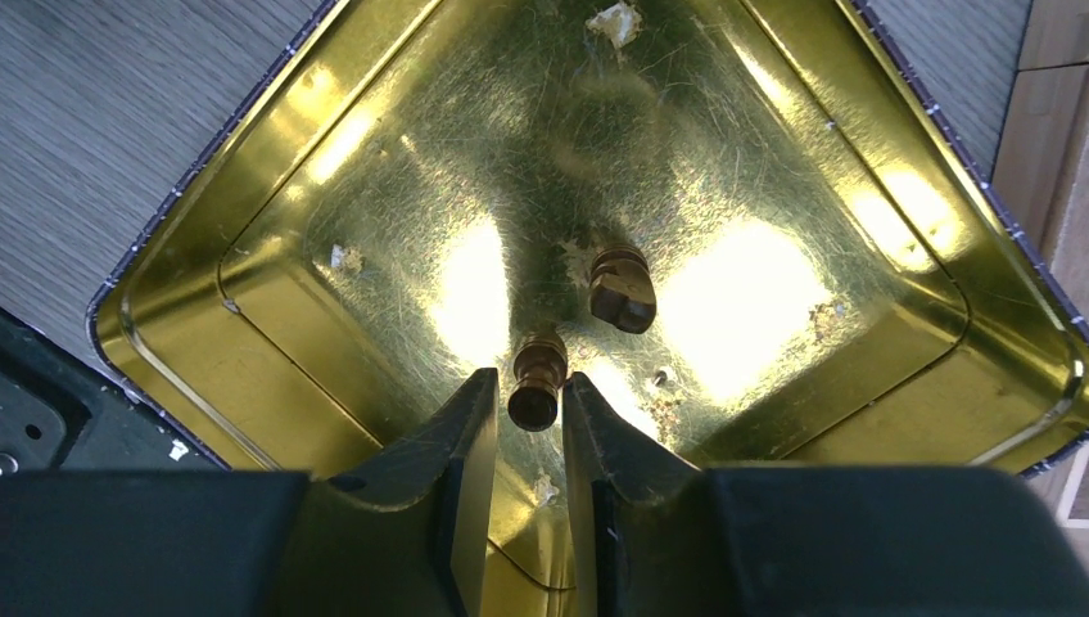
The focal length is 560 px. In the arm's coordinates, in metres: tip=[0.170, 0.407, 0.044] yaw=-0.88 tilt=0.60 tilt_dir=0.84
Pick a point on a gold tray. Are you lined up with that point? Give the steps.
Gold tray: pixel (474, 138)
Where the gripper would land if lowered vertically: (526, 382)
Offset right in the picture ≈ -0.017 m
Offset up in the picture ≈ 0.063 m
Picture right, in the arm's axes = (cos(yaw), sin(yaw)) = (cos(-0.88), sin(-0.88)) = (0.637, -0.771)
Picture up, in the arm's axes = (-sin(yaw), cos(yaw)) = (0.771, 0.637)
Move = offset right × picture right + offset up × picture up = -0.017 × (0.637, -0.771) + 0.063 × (0.771, 0.637) = (0.038, 0.053) m
Goal = tip + move = (0.170, 0.407) + (0.038, 0.053) = (0.208, 0.460) m
Length of the move = √(0.038² + 0.053²) = 0.065 m
Lined up (within 0.02 m)? 0.065 ≥ 0.02, so no
